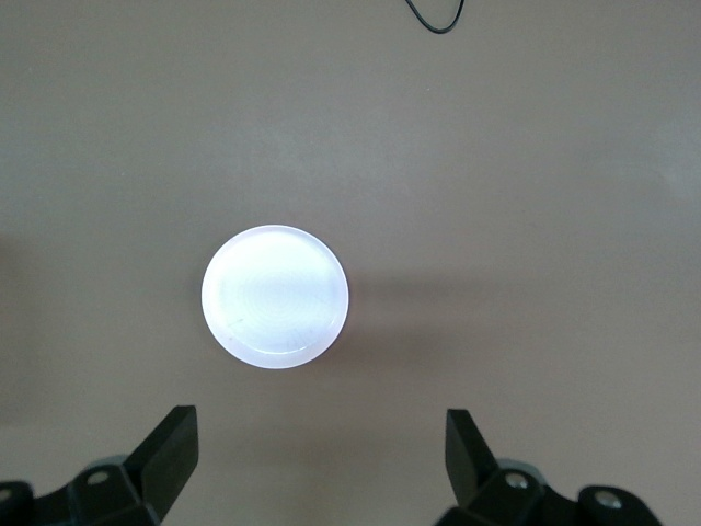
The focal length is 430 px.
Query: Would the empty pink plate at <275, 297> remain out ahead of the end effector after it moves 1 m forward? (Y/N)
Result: N
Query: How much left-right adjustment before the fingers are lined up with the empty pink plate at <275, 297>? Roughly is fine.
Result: Left by 0.09 m
